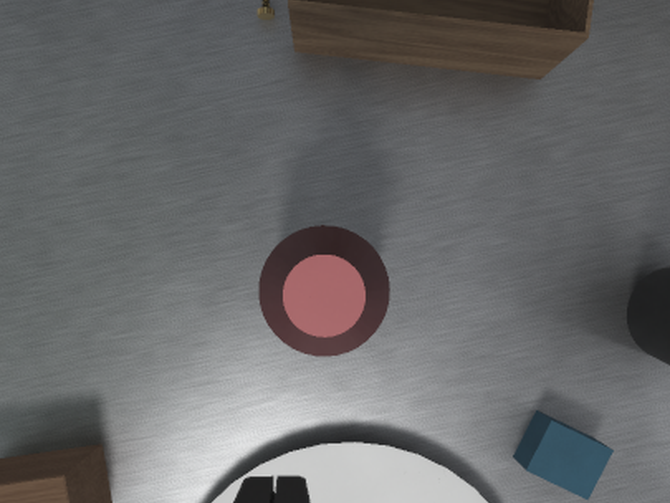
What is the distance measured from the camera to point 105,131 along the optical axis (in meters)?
0.343

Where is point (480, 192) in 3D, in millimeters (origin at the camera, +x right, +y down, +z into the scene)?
(82, -32, 346)

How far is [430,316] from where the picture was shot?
344mm

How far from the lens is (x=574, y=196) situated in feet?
1.138

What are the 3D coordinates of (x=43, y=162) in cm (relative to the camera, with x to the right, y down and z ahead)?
(-16.3, -4.9, 34.2)

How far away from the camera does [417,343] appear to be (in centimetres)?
34.3

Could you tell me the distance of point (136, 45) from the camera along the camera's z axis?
34.5 cm

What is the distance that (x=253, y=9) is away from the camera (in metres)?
0.346

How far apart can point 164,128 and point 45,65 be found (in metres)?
0.074

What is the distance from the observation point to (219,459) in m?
0.340

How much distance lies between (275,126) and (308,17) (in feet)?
0.218

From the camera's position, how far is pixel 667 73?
1.146ft
